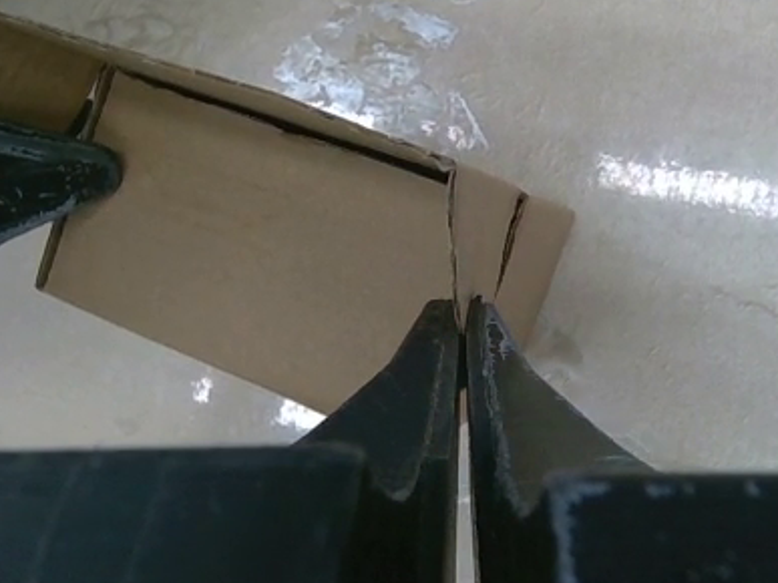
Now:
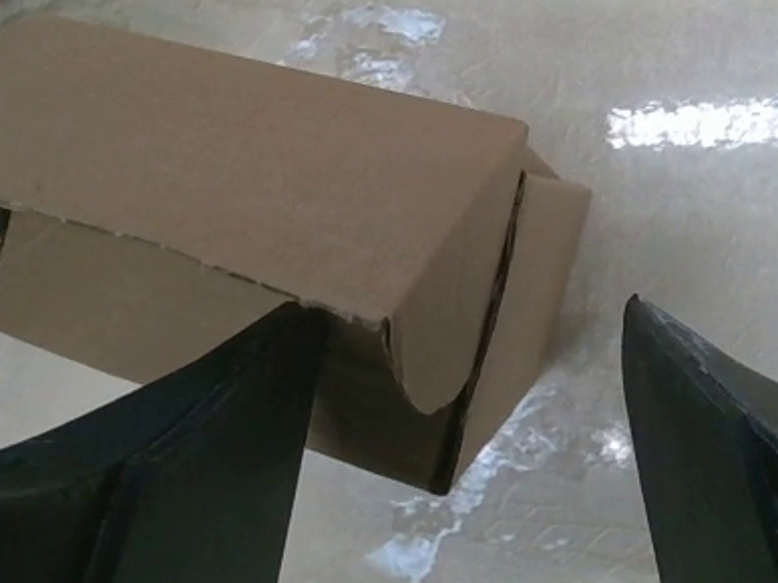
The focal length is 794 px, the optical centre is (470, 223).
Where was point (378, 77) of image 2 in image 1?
[390, 67]
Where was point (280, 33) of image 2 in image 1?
[313, 11]
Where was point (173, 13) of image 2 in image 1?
out of view
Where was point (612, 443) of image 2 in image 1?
hidden
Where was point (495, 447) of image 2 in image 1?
hidden
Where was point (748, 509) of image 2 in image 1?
on the gripper
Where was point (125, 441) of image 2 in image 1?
on the gripper
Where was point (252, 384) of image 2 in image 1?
on the gripper
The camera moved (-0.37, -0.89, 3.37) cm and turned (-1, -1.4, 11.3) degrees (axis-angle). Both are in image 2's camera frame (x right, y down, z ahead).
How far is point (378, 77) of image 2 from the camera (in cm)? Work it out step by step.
Same point in image 1: (390, 67)
Lens distortion: small
With the camera's turn undone = (390, 67) rotated by (1, 1.4, -11.3) degrees = (379, 70)
Shift in y = 70 − 77 = -7 px, too small to triangulate
Estimated depth ≈ 25.1 cm
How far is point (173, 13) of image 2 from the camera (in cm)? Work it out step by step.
Same point in image 1: out of view, so can't triangulate
Estimated depth ≈ 26.9 cm
